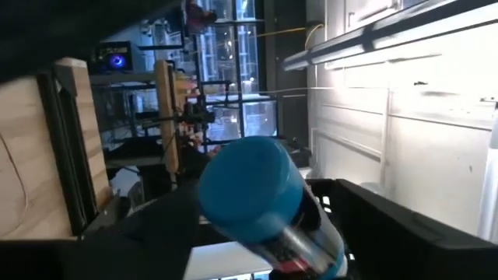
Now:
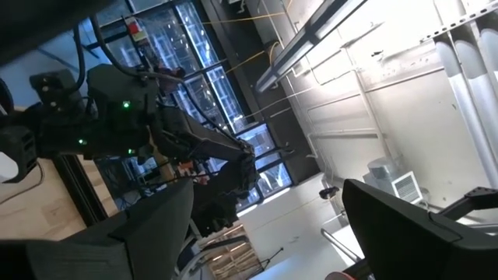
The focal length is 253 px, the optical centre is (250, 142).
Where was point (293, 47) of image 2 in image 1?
[341, 44]
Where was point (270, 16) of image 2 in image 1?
out of view
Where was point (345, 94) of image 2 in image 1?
[367, 107]
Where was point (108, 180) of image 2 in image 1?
[102, 106]
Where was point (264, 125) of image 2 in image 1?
[273, 101]
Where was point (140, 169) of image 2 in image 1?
[138, 105]
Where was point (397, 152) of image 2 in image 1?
[391, 183]
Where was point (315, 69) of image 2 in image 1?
[348, 69]
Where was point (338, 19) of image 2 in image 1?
[406, 38]
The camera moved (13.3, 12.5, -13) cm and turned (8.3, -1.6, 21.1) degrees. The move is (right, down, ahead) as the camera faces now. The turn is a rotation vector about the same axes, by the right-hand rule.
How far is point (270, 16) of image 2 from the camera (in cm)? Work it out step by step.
Match in image 1: out of view, so can't triangulate
Depth ≈ 399.1 cm
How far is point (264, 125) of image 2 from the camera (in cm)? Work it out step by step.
Match in image 1: (273, 101)
Lens distortion: small
Corrected for the turn = (273, 101) rotated by (-8.3, 1.6, -21.1) degrees = (270, 130)
Parallax in x = 270 - 264 = 6 px, too small to triangulate
Depth ≈ 470.8 cm
